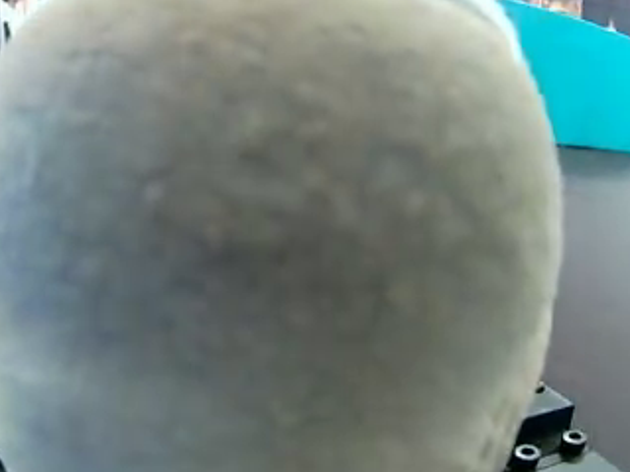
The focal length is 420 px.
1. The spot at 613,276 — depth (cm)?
About 19.7 centimeters.
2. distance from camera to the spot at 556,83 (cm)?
Looks like 34.8 centimeters.
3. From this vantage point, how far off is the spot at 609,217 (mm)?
It's 259 millimeters away.
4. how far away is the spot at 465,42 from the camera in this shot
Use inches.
1.6 inches.
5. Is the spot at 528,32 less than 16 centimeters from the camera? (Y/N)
N
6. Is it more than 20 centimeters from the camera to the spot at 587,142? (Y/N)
Y
